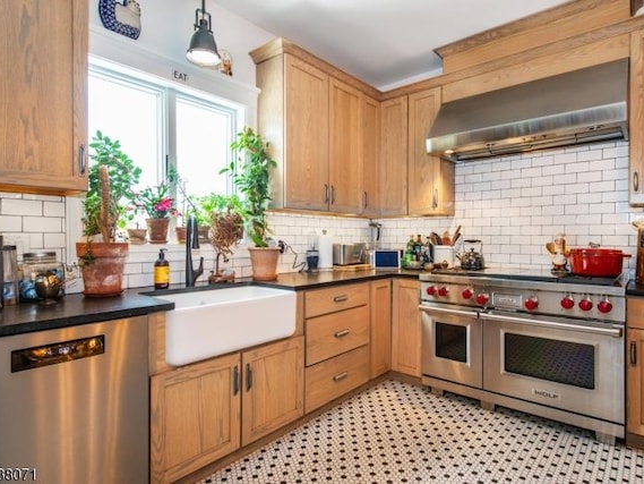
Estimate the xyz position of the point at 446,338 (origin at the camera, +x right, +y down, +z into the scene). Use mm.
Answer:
(898, 692, 2761)

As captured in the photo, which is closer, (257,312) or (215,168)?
(257,312)

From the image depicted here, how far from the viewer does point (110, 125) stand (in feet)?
7.56

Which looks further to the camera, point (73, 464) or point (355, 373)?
point (355, 373)

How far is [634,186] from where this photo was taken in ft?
7.69

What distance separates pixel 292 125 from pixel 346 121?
0.64 meters

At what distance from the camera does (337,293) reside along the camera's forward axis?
2605 mm

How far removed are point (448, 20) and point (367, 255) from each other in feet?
6.58

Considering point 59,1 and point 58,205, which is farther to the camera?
point 58,205

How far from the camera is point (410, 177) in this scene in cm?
341

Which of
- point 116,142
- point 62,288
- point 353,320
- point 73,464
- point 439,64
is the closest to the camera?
point 73,464

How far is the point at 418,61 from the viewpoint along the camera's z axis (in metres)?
3.42

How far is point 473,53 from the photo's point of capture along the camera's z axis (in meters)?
3.03

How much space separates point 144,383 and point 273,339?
688 millimetres

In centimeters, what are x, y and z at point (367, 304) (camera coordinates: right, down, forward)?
(34, 46, 288)

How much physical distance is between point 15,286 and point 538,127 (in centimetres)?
296

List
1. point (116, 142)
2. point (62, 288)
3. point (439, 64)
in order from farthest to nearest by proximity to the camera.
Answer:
1. point (439, 64)
2. point (116, 142)
3. point (62, 288)

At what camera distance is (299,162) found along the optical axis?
289cm

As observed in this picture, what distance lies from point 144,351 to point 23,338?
0.43 metres

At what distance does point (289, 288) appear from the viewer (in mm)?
2317

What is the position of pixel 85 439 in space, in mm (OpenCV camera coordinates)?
(-867, 724, 1467)

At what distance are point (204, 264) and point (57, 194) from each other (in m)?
0.93

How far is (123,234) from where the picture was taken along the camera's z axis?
7.80 feet
